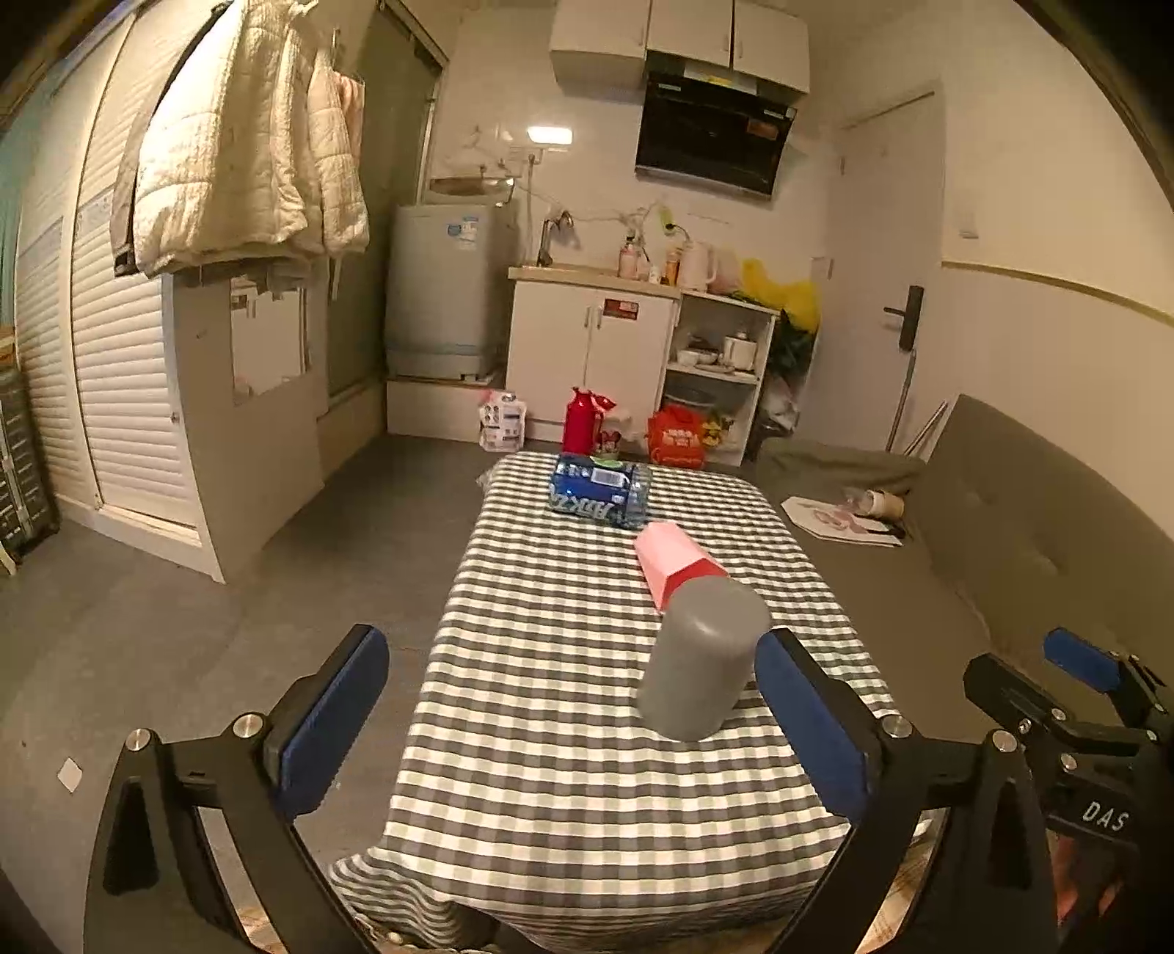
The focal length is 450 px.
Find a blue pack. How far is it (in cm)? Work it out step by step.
Location: (609, 492)
Endpoints: (549, 484), (647, 497)
Size in the image = √((647 − 549)² + (497 − 484)²) = 99 px
Actual size ≈ 11.0 cm
Distance = focal length × actual size ÷ size in the image = 450 × 11.0 ÷ 99 = 50.0 cm
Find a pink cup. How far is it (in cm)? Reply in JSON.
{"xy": [670, 558], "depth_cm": 38.0}
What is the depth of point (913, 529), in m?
1.021
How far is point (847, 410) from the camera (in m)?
1.692
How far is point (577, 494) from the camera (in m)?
0.501
